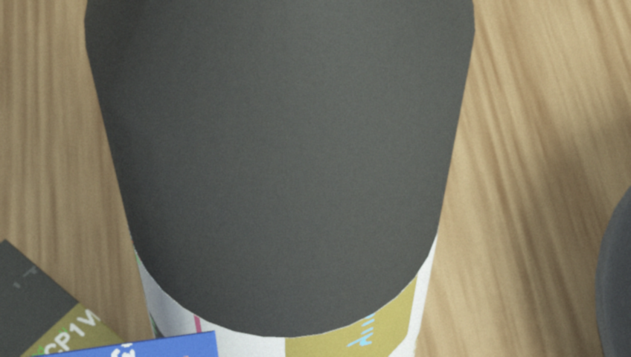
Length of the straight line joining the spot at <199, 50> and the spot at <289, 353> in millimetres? Around 111 millimeters.
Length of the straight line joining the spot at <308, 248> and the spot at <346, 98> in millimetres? Around 46 millimeters.
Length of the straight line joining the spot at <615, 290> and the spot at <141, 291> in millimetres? Around 189 millimeters.
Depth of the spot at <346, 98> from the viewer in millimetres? Around 241 millimeters.
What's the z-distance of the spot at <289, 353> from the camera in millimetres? Around 320 millimeters.
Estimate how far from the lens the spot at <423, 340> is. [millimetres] Around 482 millimeters.
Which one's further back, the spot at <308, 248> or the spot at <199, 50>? The spot at <308, 248>.
